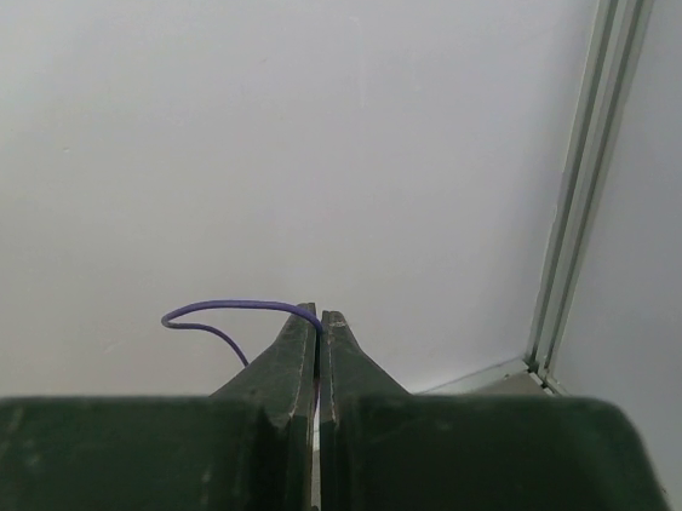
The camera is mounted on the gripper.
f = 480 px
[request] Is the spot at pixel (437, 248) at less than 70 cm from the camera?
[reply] yes
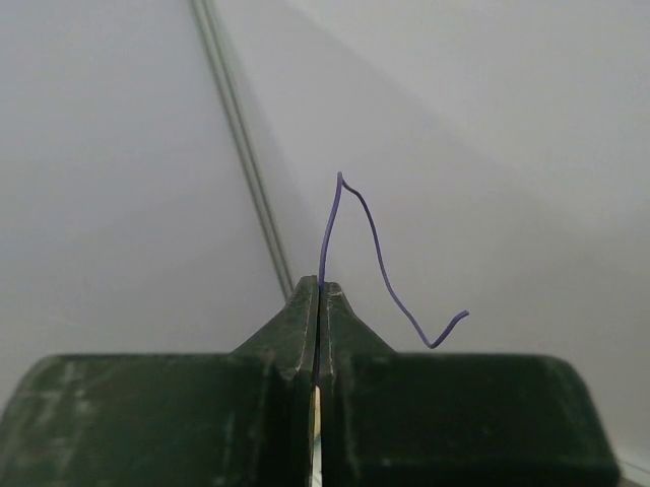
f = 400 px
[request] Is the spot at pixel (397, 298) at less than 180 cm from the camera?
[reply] yes
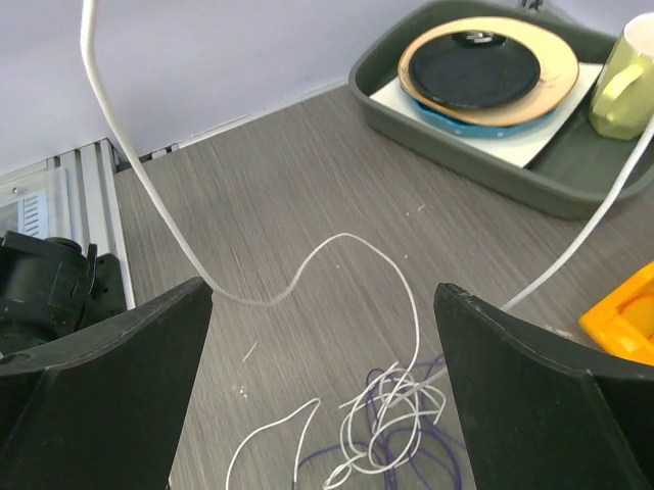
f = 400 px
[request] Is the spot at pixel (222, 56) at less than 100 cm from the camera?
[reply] yes
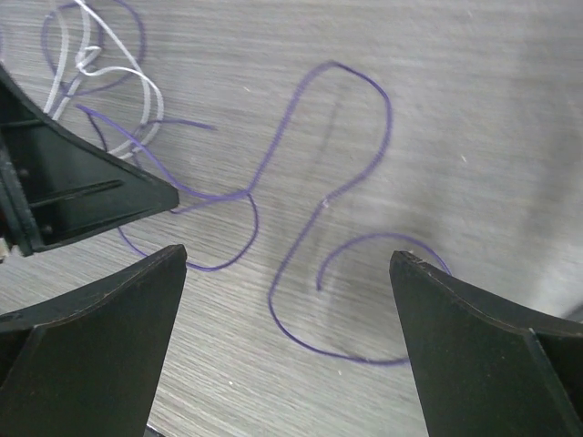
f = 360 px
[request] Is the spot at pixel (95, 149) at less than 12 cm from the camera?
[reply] no
